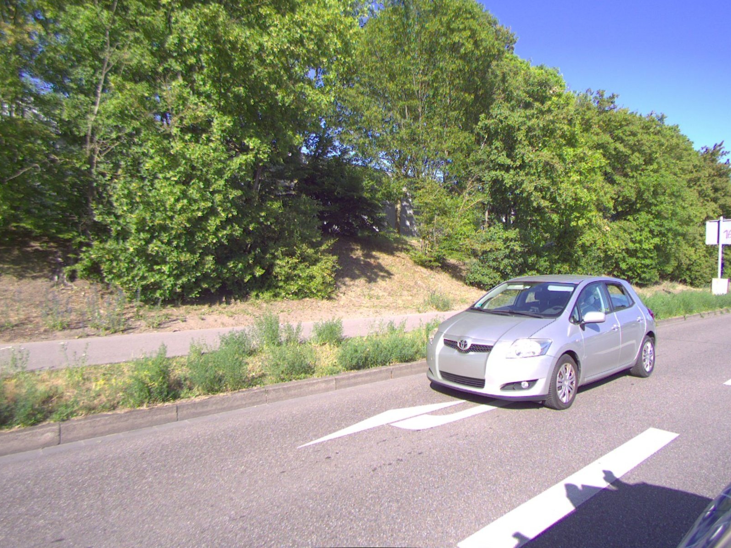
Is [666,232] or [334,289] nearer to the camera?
[334,289]

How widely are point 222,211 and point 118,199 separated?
196 cm

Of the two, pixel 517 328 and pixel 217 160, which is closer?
pixel 517 328

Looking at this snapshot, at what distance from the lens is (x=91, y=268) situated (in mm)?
10119

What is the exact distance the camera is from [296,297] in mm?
11755

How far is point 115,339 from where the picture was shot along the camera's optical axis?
7524 millimetres

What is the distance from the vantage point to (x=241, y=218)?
10315mm

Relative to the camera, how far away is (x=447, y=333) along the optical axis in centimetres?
568

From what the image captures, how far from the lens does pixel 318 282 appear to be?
39.4 ft

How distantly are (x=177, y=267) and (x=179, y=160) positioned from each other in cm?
209

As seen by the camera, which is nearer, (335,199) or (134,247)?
(134,247)

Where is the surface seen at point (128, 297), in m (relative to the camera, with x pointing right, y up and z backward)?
(-4.72, -0.44, -9.10)

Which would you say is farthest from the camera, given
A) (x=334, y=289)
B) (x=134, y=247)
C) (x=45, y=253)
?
(x=334, y=289)

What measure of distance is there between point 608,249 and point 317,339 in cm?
1802

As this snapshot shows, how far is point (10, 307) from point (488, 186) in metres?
14.9

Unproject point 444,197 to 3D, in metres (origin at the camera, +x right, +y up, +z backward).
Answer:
(3.26, 3.01, -18.49)

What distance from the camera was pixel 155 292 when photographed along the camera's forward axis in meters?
9.43

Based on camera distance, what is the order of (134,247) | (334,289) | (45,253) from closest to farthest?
(134,247), (45,253), (334,289)

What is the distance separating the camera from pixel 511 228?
17.3 metres

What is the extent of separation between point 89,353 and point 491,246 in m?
13.1

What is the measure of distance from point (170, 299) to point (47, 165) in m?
3.33

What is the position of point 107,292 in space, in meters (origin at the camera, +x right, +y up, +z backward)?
(-5.32, -0.37, -9.42)

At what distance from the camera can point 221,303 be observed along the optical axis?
10.4 metres
